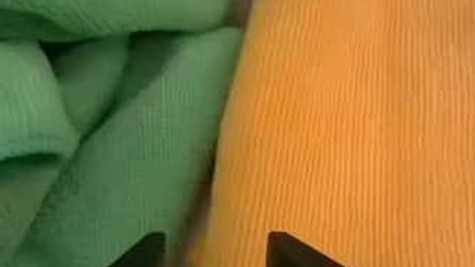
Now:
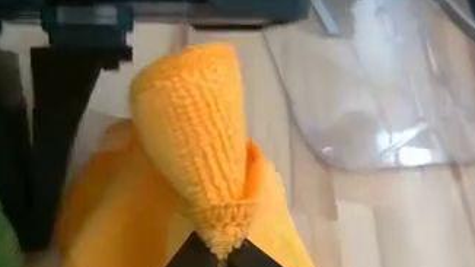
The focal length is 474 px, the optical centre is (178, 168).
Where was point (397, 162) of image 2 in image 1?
out of view
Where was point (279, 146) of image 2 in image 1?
out of view
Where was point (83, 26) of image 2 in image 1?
out of view
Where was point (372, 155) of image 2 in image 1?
out of view
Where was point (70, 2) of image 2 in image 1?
out of view
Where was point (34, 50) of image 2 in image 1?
out of view
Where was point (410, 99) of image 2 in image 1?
out of view
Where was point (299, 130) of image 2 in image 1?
out of view
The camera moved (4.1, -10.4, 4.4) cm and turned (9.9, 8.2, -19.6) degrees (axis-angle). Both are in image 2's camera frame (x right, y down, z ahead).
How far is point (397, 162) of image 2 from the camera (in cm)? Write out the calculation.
In image 1: out of view, so can't triangulate
Estimated depth ≈ 27.1 cm
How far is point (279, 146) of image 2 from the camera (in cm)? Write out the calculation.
In image 1: out of view, so can't triangulate
Estimated depth ≈ 24.8 cm
